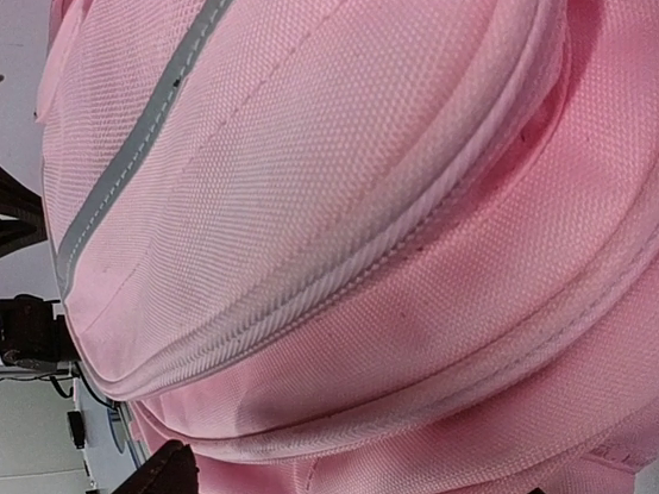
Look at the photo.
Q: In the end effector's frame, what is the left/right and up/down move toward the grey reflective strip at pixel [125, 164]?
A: 0.063 m to the left, then 0.062 m up.
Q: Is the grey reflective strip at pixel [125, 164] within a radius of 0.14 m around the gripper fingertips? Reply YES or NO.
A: YES.
